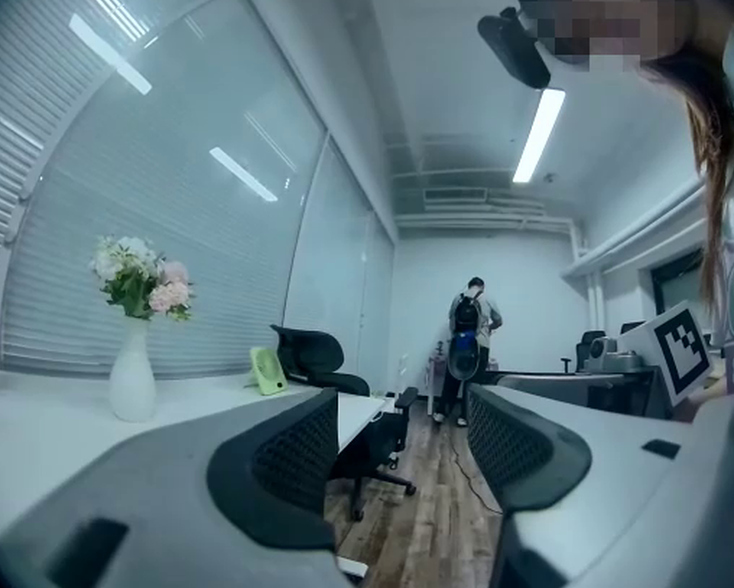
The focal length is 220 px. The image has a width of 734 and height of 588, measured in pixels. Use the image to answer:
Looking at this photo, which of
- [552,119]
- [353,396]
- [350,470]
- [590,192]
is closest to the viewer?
[353,396]

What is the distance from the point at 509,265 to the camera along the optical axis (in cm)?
279.6

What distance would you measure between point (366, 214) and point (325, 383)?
1826 mm

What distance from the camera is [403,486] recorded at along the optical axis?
1.129 m

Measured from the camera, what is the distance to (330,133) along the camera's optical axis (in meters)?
1.381

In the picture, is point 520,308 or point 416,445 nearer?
point 416,445

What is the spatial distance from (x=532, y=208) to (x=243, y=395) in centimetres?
367.1

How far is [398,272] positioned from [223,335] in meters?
2.774

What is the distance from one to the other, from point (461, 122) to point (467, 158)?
572 mm

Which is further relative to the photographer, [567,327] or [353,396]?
[567,327]

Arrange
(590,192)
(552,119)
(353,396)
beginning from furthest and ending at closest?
(590,192)
(552,119)
(353,396)

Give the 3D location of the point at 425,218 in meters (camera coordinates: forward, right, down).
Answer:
(3.036, 0.852, -1.120)

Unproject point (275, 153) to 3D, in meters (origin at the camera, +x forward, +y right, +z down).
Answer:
(0.971, -0.486, -0.701)

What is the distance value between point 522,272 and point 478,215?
106.9 cm

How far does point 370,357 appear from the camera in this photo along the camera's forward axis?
8.056ft

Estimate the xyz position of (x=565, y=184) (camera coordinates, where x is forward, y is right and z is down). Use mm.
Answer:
(2086, 2737, -1545)

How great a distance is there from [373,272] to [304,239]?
4.240 feet

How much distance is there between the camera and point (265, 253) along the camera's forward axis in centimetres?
101.0

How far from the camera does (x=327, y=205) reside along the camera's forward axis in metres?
1.494

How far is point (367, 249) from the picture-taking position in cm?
227.8

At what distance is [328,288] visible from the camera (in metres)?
1.585

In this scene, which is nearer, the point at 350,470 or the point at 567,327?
the point at 350,470

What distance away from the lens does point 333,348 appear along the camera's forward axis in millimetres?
804
